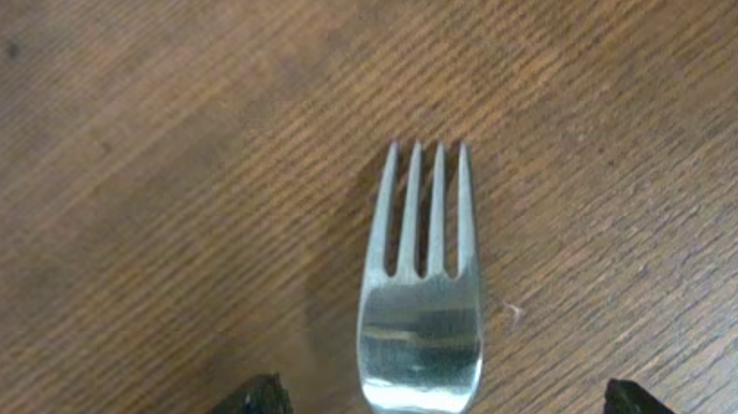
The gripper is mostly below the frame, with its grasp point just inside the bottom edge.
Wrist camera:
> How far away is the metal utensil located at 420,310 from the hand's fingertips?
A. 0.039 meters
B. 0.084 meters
A
